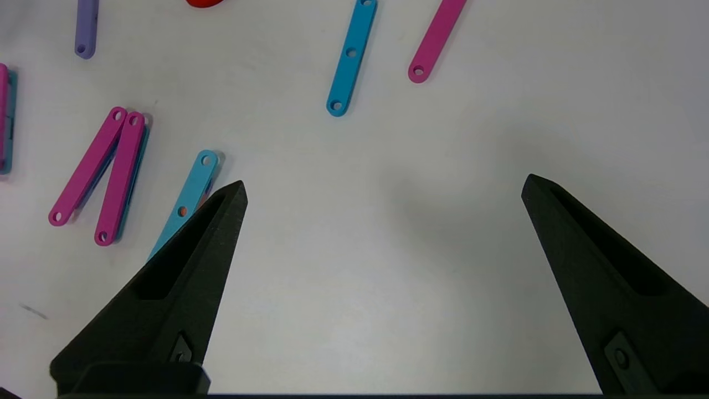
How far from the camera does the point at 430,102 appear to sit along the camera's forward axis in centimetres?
30.5

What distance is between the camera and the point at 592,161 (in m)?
0.275

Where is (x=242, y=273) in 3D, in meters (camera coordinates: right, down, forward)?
(-0.099, 0.059, 0.310)

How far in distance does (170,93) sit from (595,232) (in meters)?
0.375

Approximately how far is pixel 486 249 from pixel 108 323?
0.255 meters

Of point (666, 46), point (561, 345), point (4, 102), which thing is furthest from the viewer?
point (4, 102)

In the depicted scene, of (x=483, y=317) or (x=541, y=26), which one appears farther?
(x=541, y=26)

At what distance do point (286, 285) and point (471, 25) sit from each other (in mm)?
272

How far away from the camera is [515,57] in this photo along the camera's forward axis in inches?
11.73

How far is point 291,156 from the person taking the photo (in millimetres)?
319

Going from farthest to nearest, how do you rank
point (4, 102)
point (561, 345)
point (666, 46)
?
1. point (4, 102)
2. point (666, 46)
3. point (561, 345)

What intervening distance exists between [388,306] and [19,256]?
1.206 feet

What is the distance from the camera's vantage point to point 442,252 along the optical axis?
11.13 inches

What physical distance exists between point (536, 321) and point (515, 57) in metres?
0.210

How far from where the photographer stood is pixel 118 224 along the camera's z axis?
1.087 feet

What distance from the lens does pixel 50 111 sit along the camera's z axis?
1.234ft

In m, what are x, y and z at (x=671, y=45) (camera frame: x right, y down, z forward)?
(0.244, -0.124, 0.279)

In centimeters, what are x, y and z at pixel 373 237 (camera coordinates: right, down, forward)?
(1.3, 2.7, 29.4)

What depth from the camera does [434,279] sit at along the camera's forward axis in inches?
11.04

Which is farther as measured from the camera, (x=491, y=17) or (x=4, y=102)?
(x=4, y=102)

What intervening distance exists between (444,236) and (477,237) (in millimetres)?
25

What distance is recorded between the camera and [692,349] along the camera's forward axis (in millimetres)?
67
